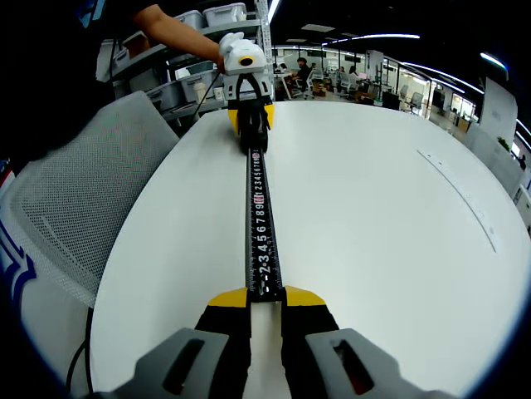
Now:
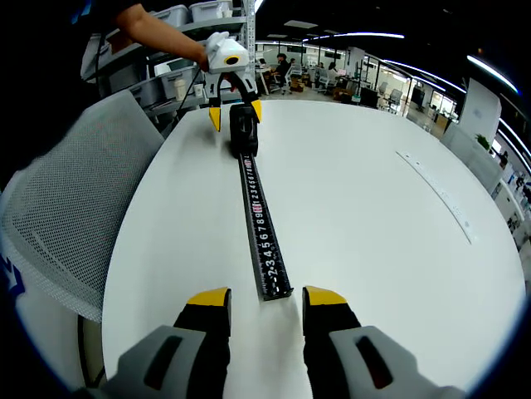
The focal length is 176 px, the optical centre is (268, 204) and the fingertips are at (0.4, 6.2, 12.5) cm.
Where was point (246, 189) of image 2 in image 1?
[249, 180]
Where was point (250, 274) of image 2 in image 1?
[242, 270]
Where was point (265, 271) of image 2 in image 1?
[257, 267]
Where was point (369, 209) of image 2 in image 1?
[386, 209]
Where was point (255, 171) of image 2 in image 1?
[262, 164]
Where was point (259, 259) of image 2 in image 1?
[251, 253]
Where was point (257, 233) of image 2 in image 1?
[254, 224]
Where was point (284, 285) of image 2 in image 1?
[275, 285]
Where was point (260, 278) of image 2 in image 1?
[249, 274]
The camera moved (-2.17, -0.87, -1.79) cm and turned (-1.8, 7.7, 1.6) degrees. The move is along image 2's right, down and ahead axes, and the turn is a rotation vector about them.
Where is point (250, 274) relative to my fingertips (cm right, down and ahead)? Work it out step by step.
In image 1: (242, 270)
Lens distortion: small
Without the rotation = (242, 270) rotated by (1.8, -7.7, -1.6) degrees = (219, 267)
Parallax in x = 219 - 250 = -31 px
Pixels from centre = 219 - 268 = -49 px
Depth = (focal length × move right - pixels from centre × move ahead) / parallax = (176 × (-2.17) - (-49) × (-1.79)) / (-31) = (-381.92 - 87.71) / (-31) = -469.63 / (-31) = 15.1 cm
Right of the camera ≈ -1.7 cm
Down from the camera ≈ 6.4 cm
From the fingertips = (right, down, depth) - fingertips = (-1.7, 6.4, 15.1) - (0.4, 6.2, 12.5) = (-2.1, 0.2, 2.6) cm
Between the fingers? no
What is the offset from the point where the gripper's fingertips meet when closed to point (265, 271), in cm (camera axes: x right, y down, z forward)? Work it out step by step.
In image 1: (257, 267)
Lens distortion: small
Without the rotation = (257, 267) rotated by (1.8, -7.7, -1.6) degrees = (235, 262)
Parallax in x = 235 - 265 = -30 px
Pixels from centre = 235 - 268 = -33 px
Depth = (focal length × move right - pixels from centre × move ahead) / parallax = (176 × (-2.17) - (-33) × (-1.79)) / (-30) = (-381.92 - 59.07) / (-30) = -440.99 / (-30) = 14.7 cm
Right of the camera ≈ -0.3 cm
Down from the camera ≈ 5.8 cm
From the fingertips = (right, down, depth) - fingertips = (-0.3, 5.8, 14.7) - (0.4, 6.2, 12.5) = (-0.7, -0.4, 2.2) cm
Between the fingers? no
